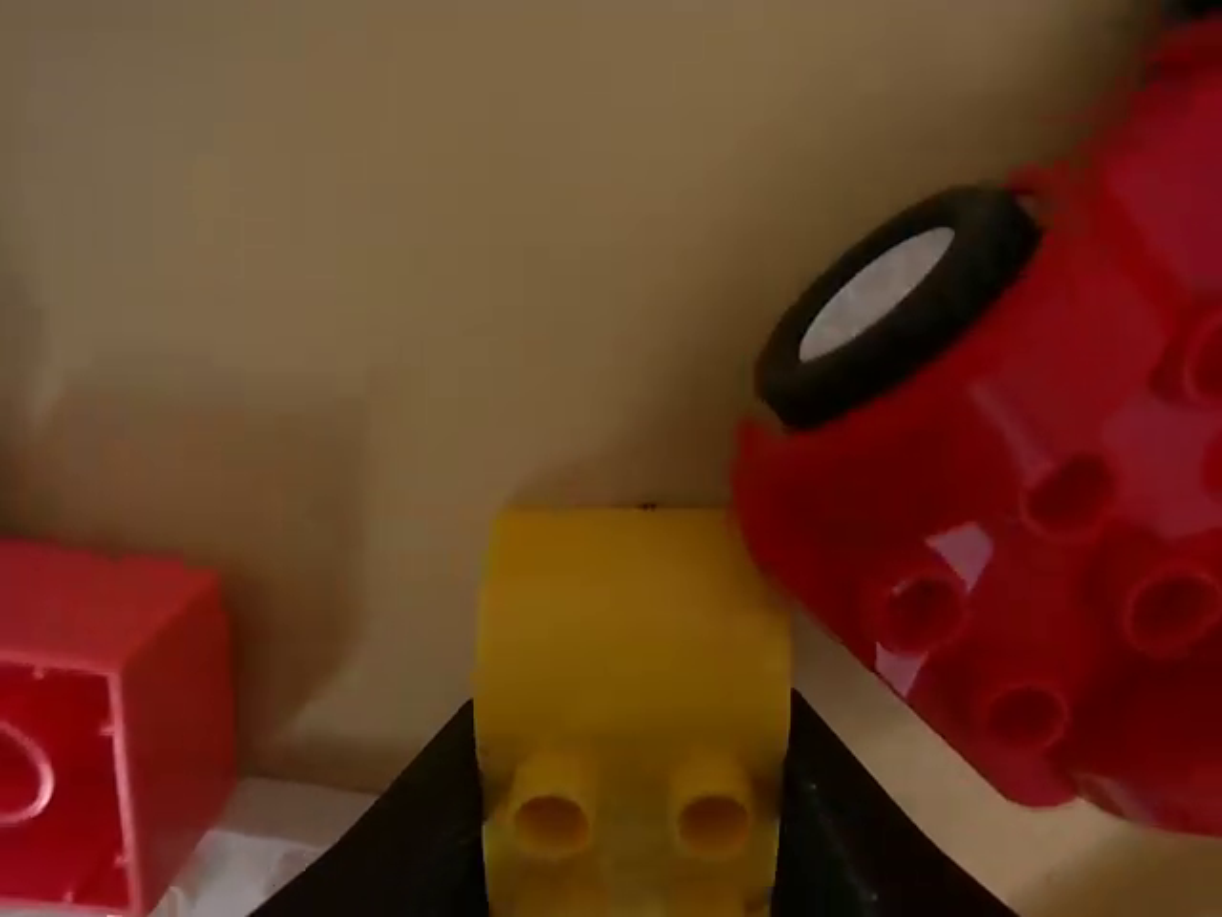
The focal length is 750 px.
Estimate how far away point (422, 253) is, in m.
0.081
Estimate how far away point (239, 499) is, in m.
0.090
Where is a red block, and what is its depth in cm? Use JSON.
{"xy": [163, 726], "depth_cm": 7.9}
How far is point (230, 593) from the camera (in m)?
0.093
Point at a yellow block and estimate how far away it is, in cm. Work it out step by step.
Location: (631, 639)
Opposite edges: (474, 712), (789, 712)
Size in the image = 789 − 474 = 315 px
Real size ≈ 3.0 cm
Depth = focal length × real size / size in the image = 750 × 3.0 / 315 = 7.1 cm
